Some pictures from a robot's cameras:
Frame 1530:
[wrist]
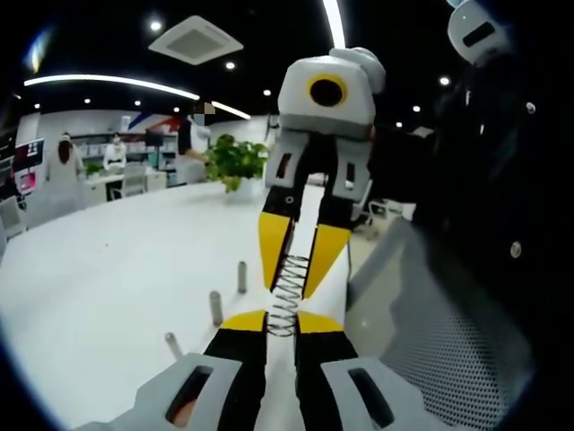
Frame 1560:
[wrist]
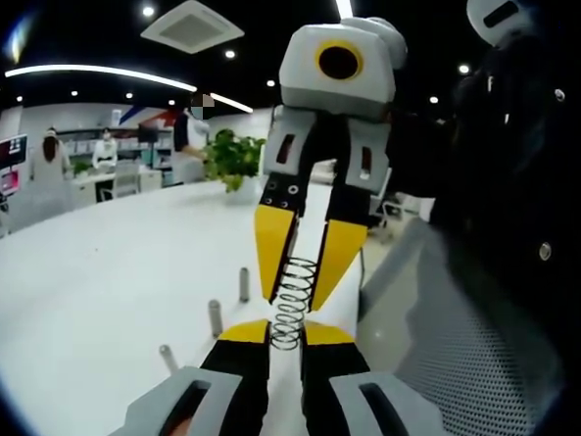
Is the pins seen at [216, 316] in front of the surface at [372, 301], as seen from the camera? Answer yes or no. Yes.
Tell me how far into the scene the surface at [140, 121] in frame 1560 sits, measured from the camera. ~348 centimeters.
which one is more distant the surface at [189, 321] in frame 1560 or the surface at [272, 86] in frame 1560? The surface at [272, 86] in frame 1560.
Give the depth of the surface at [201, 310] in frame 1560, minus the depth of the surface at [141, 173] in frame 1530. -194 centimeters.
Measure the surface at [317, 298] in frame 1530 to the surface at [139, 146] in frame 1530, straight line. ~502 centimeters.
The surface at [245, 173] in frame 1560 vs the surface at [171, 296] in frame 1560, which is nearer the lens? The surface at [171, 296] in frame 1560.
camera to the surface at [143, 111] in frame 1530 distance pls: ~309 centimeters.
